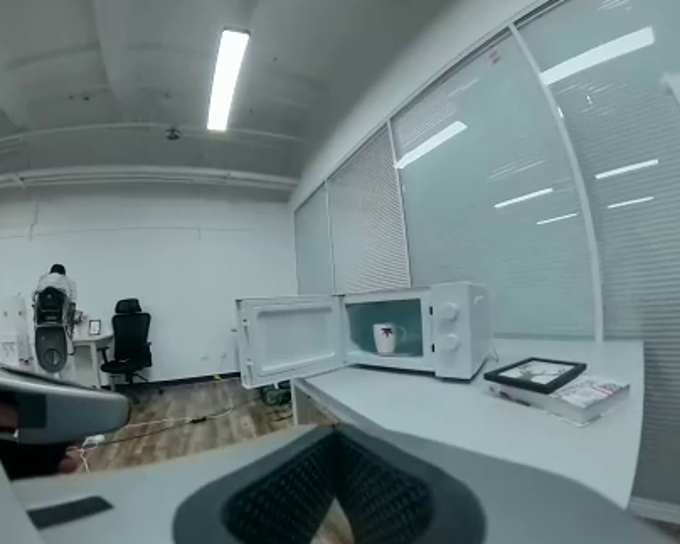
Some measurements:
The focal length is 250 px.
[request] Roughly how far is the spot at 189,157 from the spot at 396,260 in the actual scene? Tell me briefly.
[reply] About 3.08 m, straight-line.
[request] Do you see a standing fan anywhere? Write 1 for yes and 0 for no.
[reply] 0
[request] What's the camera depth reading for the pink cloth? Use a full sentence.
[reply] I can't tell, because I don't see any pink cloth.
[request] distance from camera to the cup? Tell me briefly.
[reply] Close to 0.79 m.
